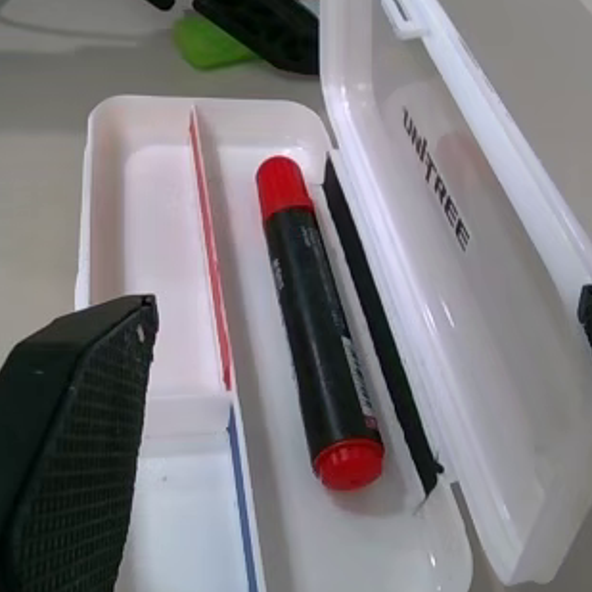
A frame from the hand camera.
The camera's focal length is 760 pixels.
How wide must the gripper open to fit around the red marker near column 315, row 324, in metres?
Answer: 0.017
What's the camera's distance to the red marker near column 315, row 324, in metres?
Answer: 0.214
